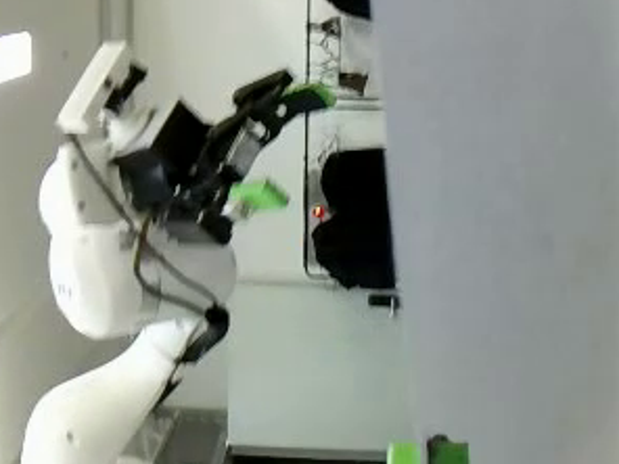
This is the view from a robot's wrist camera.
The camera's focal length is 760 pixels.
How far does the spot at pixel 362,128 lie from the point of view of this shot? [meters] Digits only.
4.55
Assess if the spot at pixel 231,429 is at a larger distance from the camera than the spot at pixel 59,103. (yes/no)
yes
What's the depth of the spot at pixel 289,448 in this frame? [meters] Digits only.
5.37
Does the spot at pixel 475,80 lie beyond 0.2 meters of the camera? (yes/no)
no
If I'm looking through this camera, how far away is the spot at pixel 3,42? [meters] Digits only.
3.10
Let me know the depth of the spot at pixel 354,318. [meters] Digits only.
5.07
